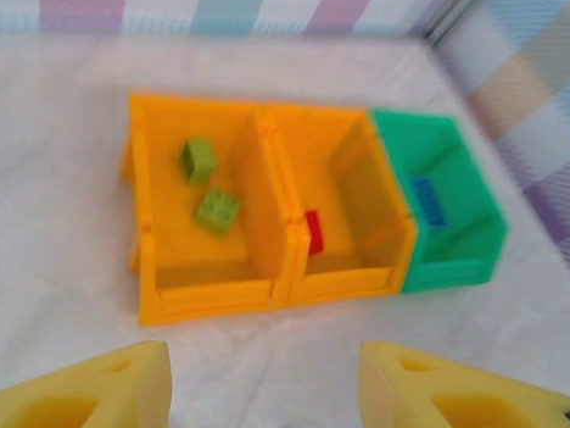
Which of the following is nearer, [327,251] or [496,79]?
[327,251]

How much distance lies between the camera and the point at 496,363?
50.5cm

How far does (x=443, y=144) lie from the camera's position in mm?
547

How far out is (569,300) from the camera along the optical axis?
0.60 meters

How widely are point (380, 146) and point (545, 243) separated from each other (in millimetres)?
308

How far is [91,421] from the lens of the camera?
6.3 cm

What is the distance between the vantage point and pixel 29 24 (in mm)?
481

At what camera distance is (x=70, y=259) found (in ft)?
1.23

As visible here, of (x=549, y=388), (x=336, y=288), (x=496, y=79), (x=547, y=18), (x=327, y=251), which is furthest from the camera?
(x=496, y=79)

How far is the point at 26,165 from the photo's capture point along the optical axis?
0.40 metres

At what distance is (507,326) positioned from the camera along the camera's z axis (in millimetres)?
536

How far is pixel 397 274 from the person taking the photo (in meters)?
0.45

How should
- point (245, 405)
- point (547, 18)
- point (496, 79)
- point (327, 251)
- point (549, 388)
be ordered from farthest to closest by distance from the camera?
point (496, 79)
point (547, 18)
point (549, 388)
point (327, 251)
point (245, 405)

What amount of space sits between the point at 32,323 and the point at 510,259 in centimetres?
51.9

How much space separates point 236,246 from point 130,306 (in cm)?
10.8

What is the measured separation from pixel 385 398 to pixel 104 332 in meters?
0.33

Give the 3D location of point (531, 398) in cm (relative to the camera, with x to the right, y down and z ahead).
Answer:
(3.5, 2.6, 7.0)

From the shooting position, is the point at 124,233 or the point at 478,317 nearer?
the point at 124,233

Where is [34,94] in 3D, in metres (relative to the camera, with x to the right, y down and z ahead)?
(-0.235, -0.112, 0.430)

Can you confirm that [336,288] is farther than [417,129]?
No

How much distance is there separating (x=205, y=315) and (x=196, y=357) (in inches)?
1.52

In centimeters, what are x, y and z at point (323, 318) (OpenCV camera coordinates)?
(3.5, 9.5, 44.6)

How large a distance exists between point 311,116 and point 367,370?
0.39 metres
